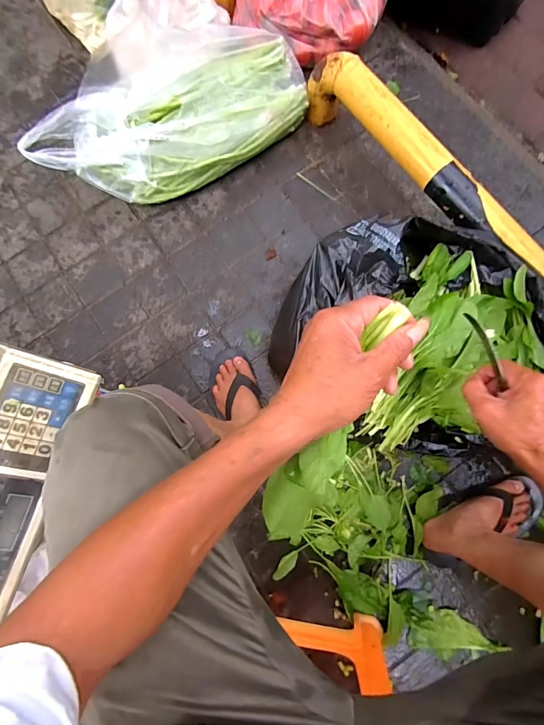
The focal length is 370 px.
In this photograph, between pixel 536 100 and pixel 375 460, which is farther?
pixel 536 100

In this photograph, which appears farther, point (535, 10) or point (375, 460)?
point (535, 10)

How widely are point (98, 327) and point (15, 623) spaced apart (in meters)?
0.70

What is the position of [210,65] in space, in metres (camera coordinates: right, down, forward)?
(-0.135, -0.647, 0.810)

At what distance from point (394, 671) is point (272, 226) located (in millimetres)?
955

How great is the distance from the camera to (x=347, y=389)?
0.803 ft

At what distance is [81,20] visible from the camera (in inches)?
37.51

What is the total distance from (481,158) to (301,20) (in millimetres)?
532

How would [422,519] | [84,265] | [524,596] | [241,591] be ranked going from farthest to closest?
[84,265] → [422,519] → [524,596] → [241,591]

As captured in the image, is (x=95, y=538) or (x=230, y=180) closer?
(x=95, y=538)

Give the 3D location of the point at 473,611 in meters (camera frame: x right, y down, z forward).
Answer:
(0.392, 0.485, 0.724)

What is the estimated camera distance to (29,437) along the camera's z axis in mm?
407

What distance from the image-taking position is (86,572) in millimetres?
245

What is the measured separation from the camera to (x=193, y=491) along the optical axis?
0.25 meters

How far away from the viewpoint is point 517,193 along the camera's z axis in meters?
0.89

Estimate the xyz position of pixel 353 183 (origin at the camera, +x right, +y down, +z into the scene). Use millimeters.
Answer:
(196, -433, 899)

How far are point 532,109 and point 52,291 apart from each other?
1.33 metres

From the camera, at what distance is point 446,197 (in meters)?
0.71

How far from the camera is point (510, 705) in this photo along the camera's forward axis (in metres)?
0.32

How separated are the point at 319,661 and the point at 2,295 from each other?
1030 millimetres

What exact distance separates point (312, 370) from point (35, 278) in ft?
2.85

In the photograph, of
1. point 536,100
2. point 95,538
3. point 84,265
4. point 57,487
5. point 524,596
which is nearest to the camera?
point 95,538

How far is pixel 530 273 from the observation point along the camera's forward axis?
624mm
